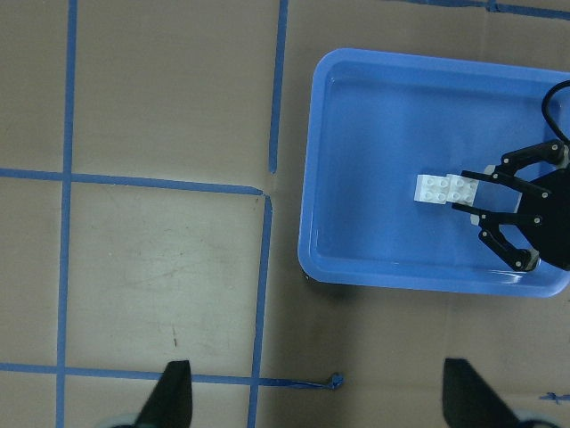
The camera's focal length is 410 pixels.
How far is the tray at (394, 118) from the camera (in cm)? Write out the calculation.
True span ≈ 26.5 cm
Edge pixels: (431, 290), (450, 59)
Apparent span = √((450 - 431)² + (290 - 59)²) = 232 px
Distance = focal length · true span / apparent span = 410 · 26.5 / 232 = 46.8 cm
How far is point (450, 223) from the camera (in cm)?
51.5
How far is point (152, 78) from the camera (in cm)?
48.3
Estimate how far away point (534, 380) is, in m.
0.541
